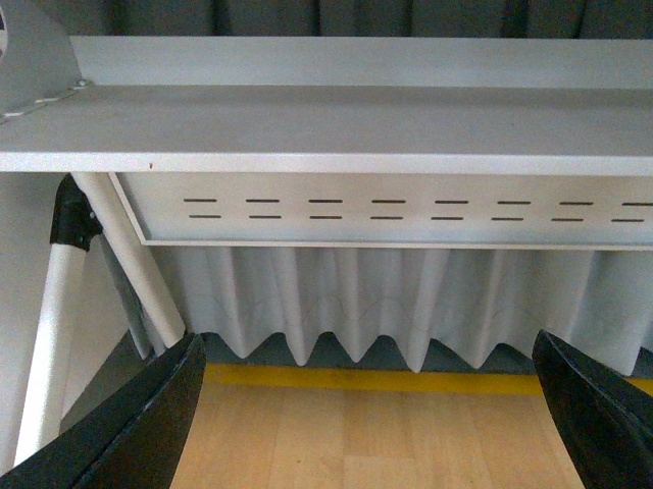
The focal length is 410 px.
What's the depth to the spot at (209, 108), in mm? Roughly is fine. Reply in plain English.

473 mm from the camera.

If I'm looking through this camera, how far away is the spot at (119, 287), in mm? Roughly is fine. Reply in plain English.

That's 674 mm.

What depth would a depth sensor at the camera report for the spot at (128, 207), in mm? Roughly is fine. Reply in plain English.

Its depth is about 514 mm.

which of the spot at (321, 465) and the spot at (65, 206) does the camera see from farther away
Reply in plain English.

The spot at (321, 465), it's more distant.

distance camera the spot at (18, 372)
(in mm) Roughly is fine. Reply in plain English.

Roughly 480 mm.

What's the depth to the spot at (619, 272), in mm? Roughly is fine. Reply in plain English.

Close to 657 mm.

